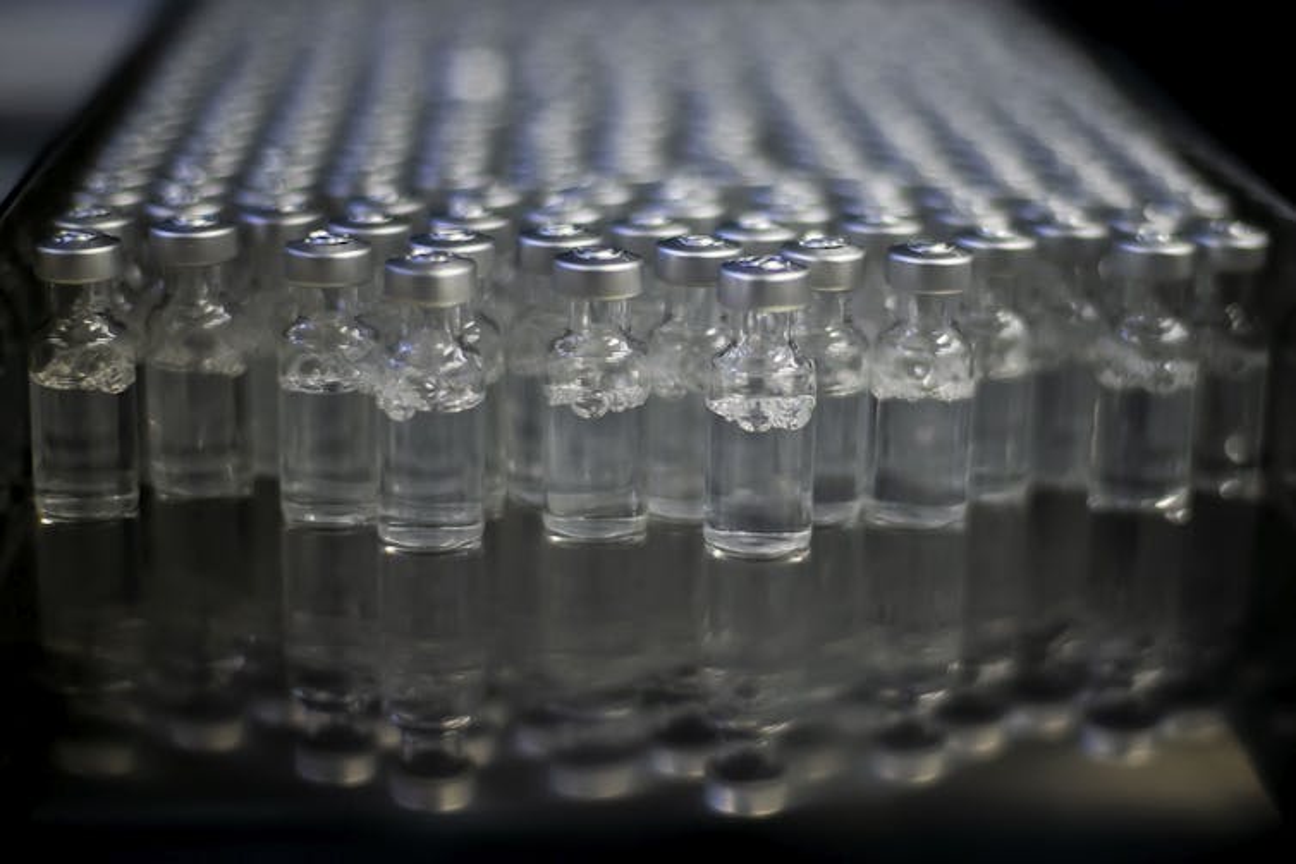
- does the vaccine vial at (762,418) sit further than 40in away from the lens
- No.
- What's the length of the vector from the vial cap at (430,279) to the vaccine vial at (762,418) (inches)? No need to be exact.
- 2in.
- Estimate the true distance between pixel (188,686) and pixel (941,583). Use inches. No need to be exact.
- 4in.
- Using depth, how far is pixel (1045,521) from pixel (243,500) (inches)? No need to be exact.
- 5in.
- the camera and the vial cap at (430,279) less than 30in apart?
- Yes.
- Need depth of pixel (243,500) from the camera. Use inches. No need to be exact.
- 18in.
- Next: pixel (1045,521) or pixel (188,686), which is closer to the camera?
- Pixel (188,686).
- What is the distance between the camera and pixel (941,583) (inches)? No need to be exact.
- 17in.
